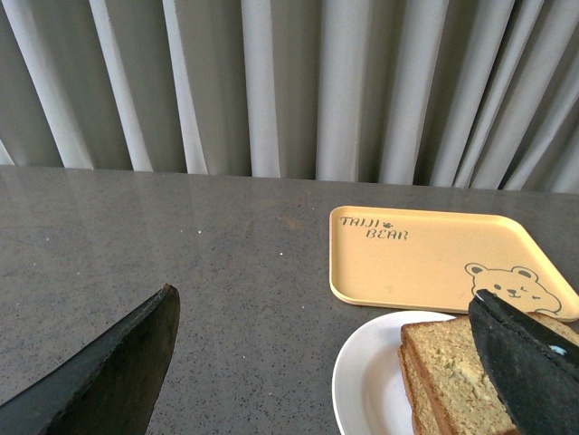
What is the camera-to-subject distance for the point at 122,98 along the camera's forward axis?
66.4 cm

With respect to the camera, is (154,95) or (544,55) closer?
(544,55)

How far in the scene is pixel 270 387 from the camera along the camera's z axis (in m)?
0.352

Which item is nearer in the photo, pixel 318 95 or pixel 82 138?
pixel 318 95

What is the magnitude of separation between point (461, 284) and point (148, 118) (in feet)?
2.032

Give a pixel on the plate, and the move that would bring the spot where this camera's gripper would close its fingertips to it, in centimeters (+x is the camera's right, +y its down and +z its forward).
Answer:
(362, 391), offset (5.8, 13.4, 22.9)

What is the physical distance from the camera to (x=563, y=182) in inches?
27.19

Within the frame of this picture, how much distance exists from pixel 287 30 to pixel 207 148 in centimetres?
25.7

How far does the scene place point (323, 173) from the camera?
0.722 metres

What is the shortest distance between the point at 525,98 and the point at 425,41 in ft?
0.656

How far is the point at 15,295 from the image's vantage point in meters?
0.460

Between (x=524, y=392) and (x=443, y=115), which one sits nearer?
(x=524, y=392)

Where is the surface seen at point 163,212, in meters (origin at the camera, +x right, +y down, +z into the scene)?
(-0.223, -0.017, 0.638)

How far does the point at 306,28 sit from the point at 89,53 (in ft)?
1.332

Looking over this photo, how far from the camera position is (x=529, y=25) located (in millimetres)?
532

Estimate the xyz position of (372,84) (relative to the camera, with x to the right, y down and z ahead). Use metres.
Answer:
(0.147, -0.242, 0.636)

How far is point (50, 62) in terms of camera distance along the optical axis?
0.646 metres

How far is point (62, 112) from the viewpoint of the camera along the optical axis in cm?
70.0
